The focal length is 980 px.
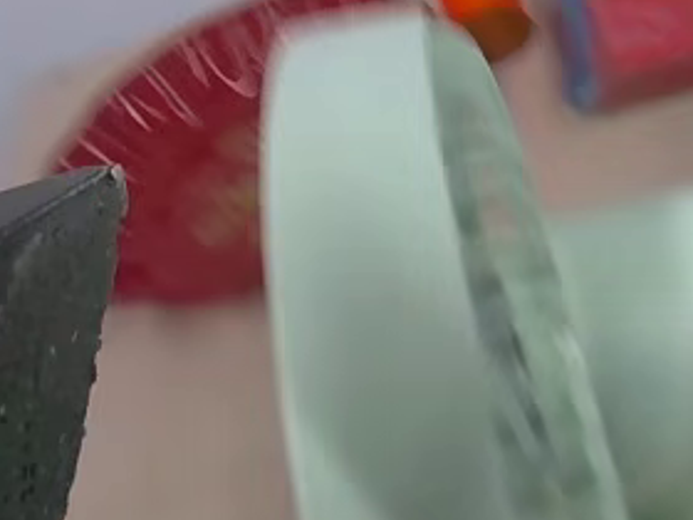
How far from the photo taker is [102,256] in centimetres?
10.0

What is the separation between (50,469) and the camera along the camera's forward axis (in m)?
0.085

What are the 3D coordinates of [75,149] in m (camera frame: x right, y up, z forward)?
(-0.155, 0.064, 0.565)

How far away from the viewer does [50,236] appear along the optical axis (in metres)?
0.084

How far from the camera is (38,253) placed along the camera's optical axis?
0.082m

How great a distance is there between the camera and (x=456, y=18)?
1.730ft

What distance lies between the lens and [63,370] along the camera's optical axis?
0.288 ft

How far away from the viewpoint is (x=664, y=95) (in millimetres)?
459

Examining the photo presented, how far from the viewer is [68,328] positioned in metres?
0.089

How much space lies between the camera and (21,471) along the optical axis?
3.08 inches
